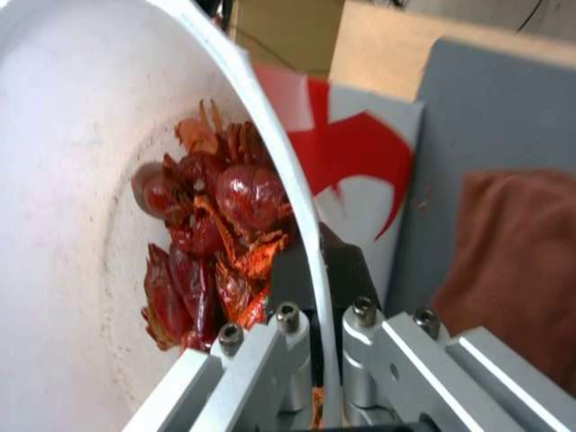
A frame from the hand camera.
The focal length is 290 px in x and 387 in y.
Give me the depth of the point at (105, 87). I need it in inches. A rough figure will do.
=> 6 inches
Give me the depth of the point at (101, 90). I need it in inches. A rough figure will do.
=> 6 inches
Give me the depth of the point at (432, 60). I need it in inches. A rough figure will do.
=> 13 inches
Give me the depth of the point at (379, 24). I need it in inches. A rough figure will do.
=> 18 inches
